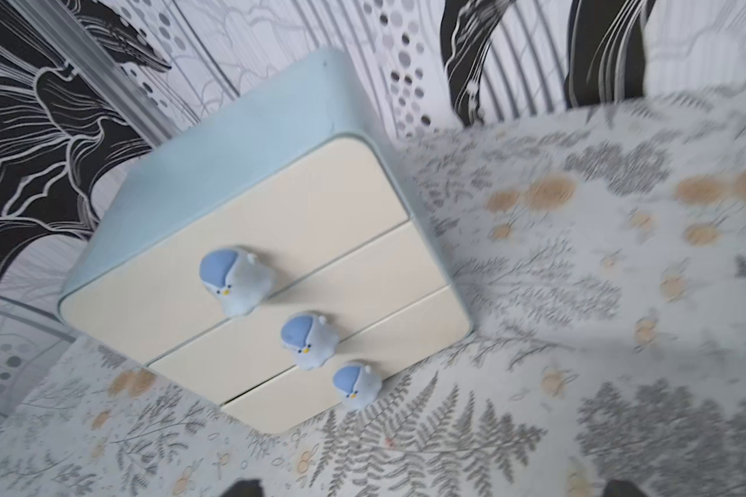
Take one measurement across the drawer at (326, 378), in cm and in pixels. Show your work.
Real span ≈ 17.1 cm
Edges: (244, 422), (462, 308)
Span in the image = √((462 − 244)² + (422 − 308)²) = 246 px
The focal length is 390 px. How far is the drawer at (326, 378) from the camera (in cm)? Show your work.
Distance from the camera = focal length × real span / span in the image = 390 × 17.1 / 246 = 27.1 cm
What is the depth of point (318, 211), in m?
0.181
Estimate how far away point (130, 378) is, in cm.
42.2
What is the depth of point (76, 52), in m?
0.568
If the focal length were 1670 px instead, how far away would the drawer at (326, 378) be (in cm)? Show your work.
Distance from the camera = focal length × real span / span in the image = 1670 × 17.1 / 246 = 116.1 cm
